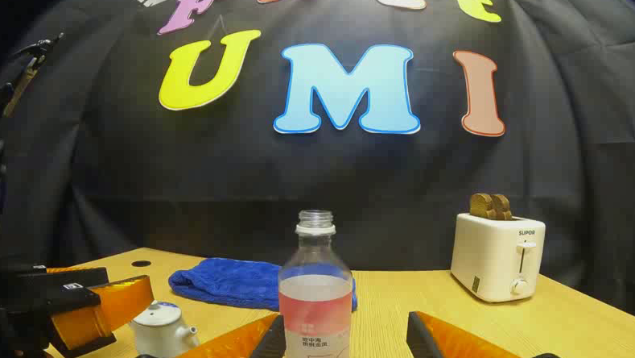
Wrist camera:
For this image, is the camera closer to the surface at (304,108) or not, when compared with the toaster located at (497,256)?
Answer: nope
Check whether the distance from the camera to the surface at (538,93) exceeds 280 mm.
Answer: yep
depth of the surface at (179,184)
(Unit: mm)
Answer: 681
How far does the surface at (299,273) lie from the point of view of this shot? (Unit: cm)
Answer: 17.0
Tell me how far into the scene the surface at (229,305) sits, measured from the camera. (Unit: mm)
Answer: 370
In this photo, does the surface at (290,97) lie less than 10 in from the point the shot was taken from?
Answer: nope
